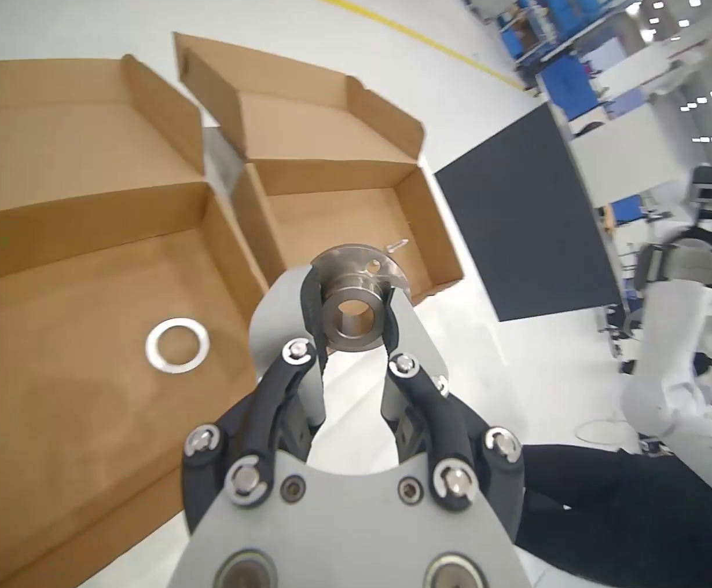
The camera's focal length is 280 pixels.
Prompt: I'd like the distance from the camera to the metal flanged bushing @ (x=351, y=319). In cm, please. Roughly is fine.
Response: 15 centimeters

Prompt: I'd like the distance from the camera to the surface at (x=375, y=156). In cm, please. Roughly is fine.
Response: 41 centimeters

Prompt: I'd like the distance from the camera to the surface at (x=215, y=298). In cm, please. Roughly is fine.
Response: 28 centimeters

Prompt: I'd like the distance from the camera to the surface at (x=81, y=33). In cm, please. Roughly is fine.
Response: 82 centimeters

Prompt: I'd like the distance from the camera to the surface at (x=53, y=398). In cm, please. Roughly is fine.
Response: 19 centimeters

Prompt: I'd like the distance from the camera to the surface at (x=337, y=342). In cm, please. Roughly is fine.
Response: 14 centimeters

